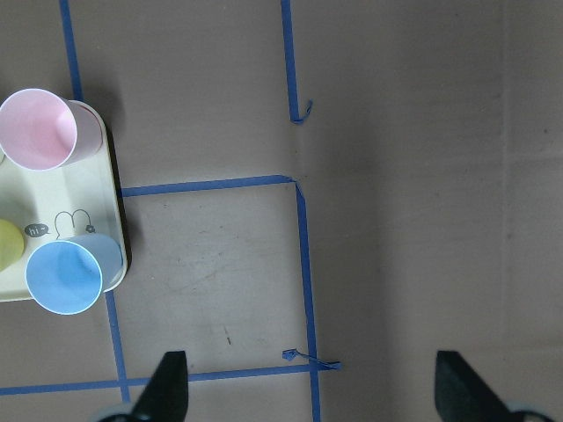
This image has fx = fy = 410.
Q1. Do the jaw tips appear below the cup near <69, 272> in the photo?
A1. Yes.

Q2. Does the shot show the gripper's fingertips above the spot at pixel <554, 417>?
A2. Yes.

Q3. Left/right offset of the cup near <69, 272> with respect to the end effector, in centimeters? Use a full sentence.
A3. To line the gripper up with the cup near <69, 272>, it needs to move 25.8 cm left.

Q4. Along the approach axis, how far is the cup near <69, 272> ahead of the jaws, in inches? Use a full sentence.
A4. Ignoring sideways offset, the cup near <69, 272> is ahead of the fingertips along the gripper's pointing direction by 11.7 in.

